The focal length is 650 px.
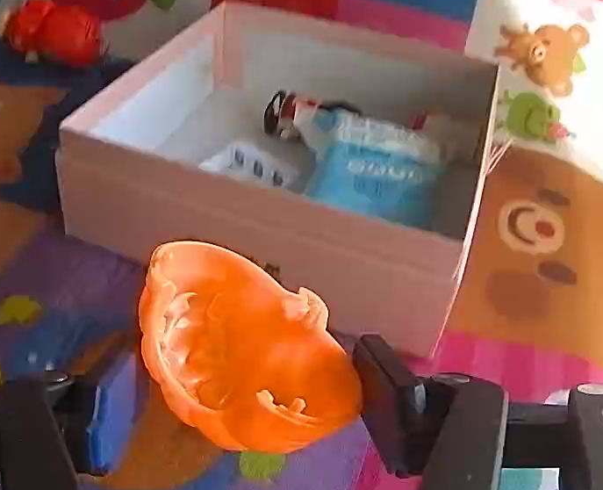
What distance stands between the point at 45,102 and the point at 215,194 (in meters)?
0.233

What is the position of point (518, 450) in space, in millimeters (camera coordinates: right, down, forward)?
(33, 31, 93)

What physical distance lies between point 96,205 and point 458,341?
0.623ft

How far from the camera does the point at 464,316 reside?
1.055 ft

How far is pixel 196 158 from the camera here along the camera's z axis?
40.3cm

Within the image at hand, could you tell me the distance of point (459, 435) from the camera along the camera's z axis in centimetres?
8.2

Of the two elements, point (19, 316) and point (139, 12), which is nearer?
point (19, 316)

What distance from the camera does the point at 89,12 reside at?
0.507m

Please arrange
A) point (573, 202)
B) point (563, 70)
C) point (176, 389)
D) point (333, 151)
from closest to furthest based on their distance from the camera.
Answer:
point (176, 389) < point (333, 151) < point (573, 202) < point (563, 70)

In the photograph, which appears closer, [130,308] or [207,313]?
[207,313]

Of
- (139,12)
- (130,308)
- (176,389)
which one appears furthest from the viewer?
(139,12)

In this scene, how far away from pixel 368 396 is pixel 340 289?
0.170 metres

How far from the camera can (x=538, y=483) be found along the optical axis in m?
0.249

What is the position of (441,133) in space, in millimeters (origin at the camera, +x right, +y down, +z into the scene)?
(92, -71, 417)

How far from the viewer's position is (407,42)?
1.356 ft

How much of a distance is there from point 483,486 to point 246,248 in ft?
0.759

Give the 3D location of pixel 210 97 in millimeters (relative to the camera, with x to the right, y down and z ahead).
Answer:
(-65, -105, 457)

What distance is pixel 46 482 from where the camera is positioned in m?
0.066

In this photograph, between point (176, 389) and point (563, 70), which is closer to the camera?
point (176, 389)

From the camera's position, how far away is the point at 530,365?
29.9cm

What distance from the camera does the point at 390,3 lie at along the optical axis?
1.503 ft

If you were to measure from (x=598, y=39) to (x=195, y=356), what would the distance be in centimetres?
42.1

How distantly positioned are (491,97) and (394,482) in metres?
0.237
